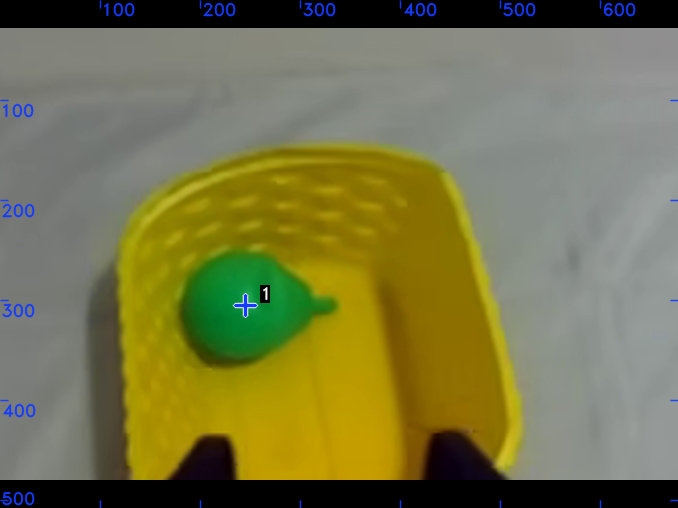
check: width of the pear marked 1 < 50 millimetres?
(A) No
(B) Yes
A

